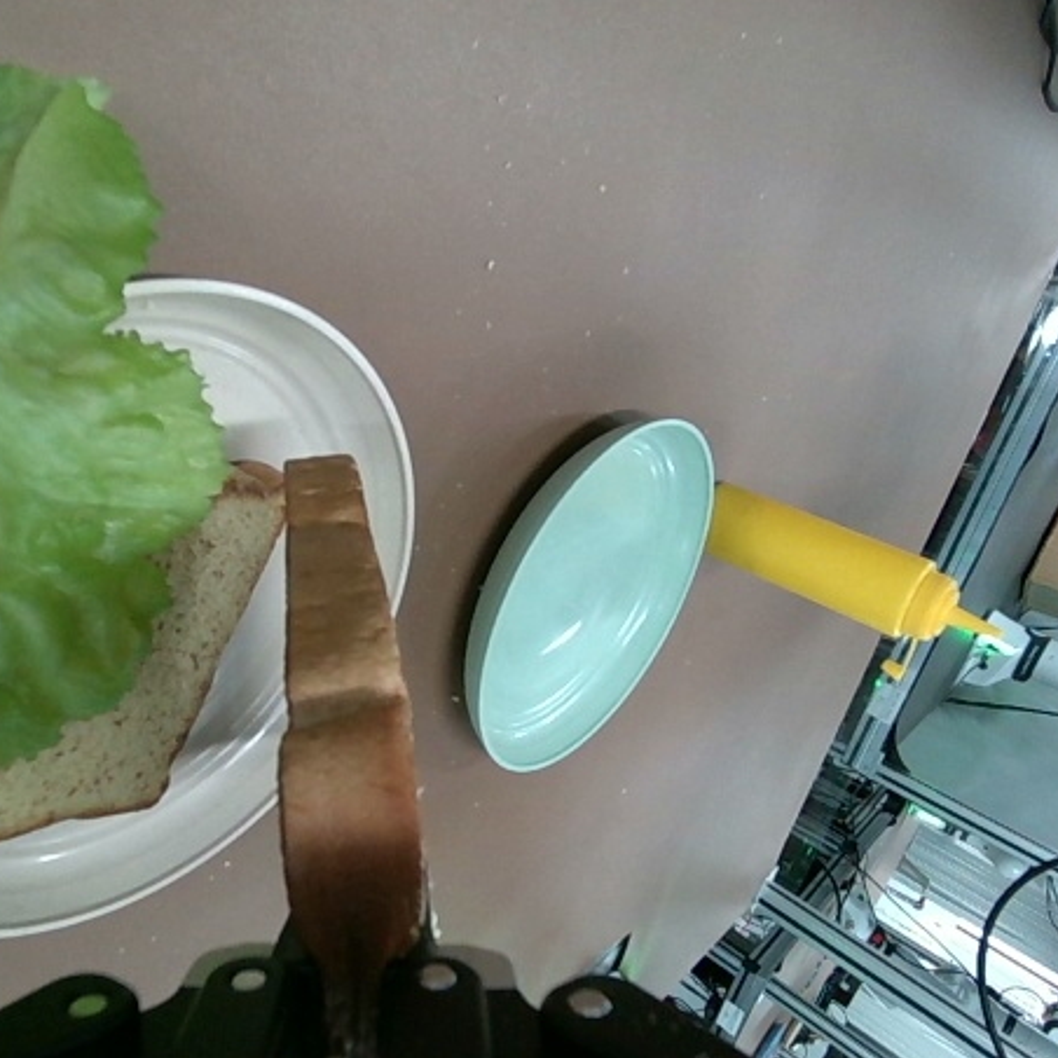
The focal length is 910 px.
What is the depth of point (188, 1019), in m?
0.108
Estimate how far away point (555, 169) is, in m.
0.349
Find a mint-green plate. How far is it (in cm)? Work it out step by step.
Pixel: (593, 567)
Edges: (499, 761), (670, 420)
Size in the image = √((670 - 499)² + (761 - 420)²) = 381 px
Physical size ≈ 19.7 cm
Distance = focal length · physical size / size in the image = 910 · 19.7 / 381 = 47.1 cm
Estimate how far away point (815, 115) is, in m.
0.489
